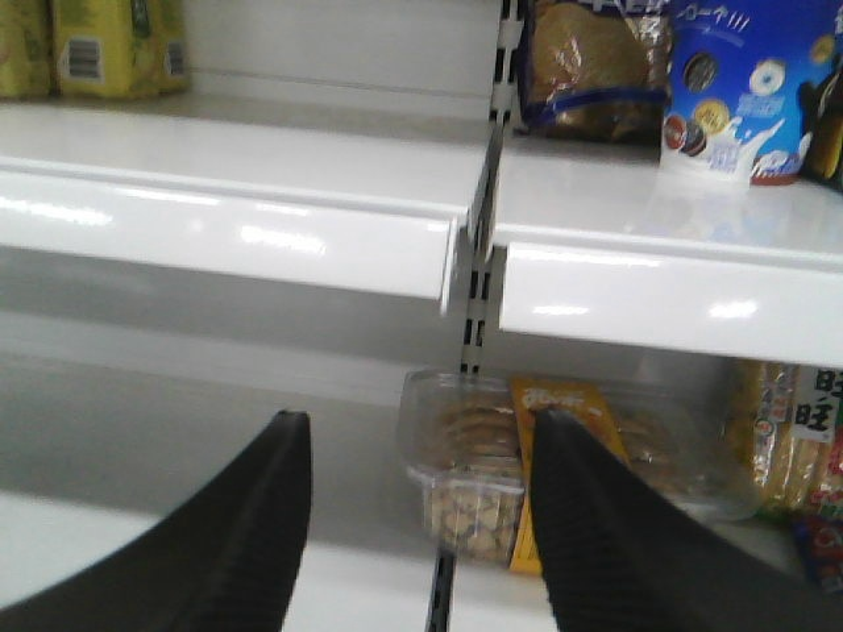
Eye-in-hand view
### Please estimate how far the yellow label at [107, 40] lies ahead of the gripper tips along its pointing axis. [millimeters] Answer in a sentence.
Depth-wise, along the approach, the yellow label at [107, 40] lies in front of the fingers by 386 mm.

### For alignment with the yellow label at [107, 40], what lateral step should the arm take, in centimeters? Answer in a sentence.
The left-right offset of the yellow label at [107, 40] with respect to the end effector is 21.1 cm to the left.

